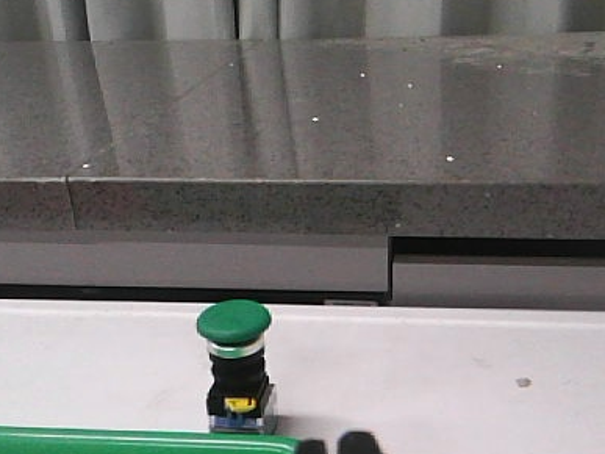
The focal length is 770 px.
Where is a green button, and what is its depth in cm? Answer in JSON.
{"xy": [233, 321], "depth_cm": 38.6}
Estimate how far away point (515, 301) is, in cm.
55.3
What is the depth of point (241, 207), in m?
0.53
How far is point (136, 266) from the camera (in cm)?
57.5
